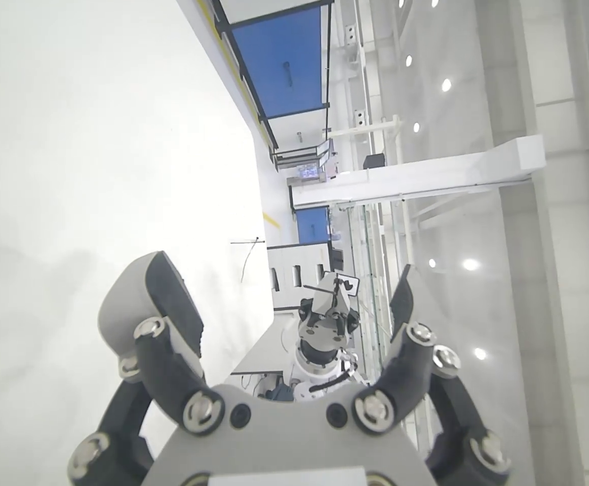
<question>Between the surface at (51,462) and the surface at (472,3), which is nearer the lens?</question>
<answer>The surface at (51,462)</answer>
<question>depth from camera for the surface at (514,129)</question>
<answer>2.31 m</answer>
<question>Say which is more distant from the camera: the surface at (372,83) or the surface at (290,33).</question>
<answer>The surface at (372,83)</answer>
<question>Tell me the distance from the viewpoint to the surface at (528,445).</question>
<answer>2.23 m</answer>
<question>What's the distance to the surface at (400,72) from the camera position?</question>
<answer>4.10 m</answer>
